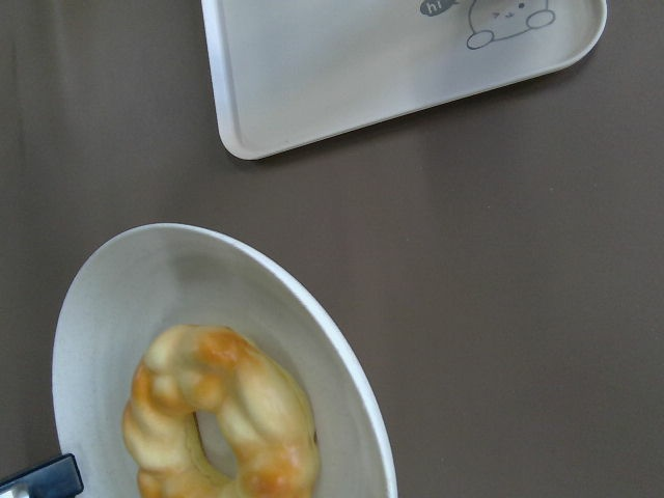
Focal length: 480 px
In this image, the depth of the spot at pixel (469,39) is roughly 35.2 cm.
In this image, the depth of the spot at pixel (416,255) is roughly 36.8 cm.
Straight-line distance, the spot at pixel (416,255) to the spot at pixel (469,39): 16.3 cm.
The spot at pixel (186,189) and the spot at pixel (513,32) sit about 31.0 cm from each other.
